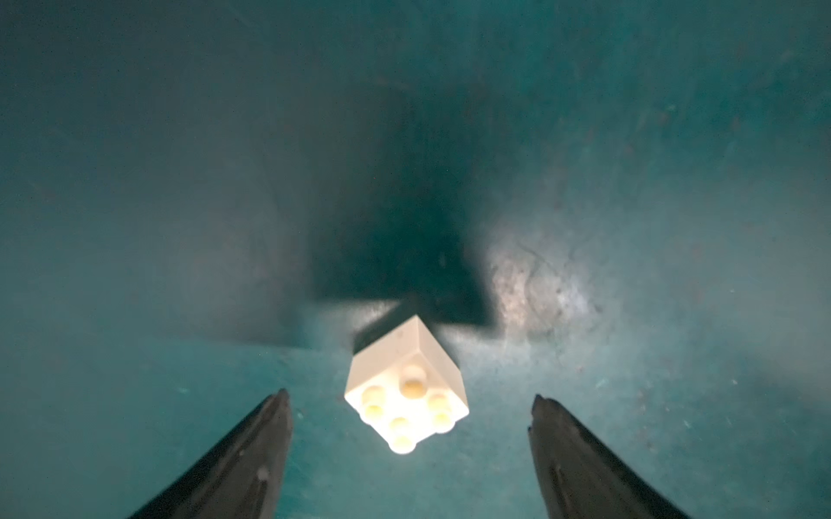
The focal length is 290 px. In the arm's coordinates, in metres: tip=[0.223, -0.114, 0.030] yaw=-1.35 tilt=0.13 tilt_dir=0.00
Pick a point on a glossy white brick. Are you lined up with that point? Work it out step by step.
Glossy white brick: pixel (404, 381)
Spot straight below the gripper: (411, 409)
Offset right in the picture ≈ -0.001 m
Offset up in the picture ≈ 0.012 m
Picture right, in the arm's axes = (cos(yaw), sin(yaw)) = (cos(-1.35), sin(-1.35)) = (0.219, -0.976)
Picture up, in the arm's axes = (-sin(yaw), cos(yaw)) = (0.976, 0.219)
Move = offset right × picture right + offset up × picture up = -0.001 × (0.219, -0.976) + 0.012 × (0.976, 0.219) = (0.011, 0.004) m
New position = tip + move = (0.223, -0.114) + (0.011, 0.004) = (0.234, -0.110) m
Distance to move = √(0.011² + 0.004²) = 0.012 m
Lined up (within 0.02 m)? 0.012 < 0.02, so yes
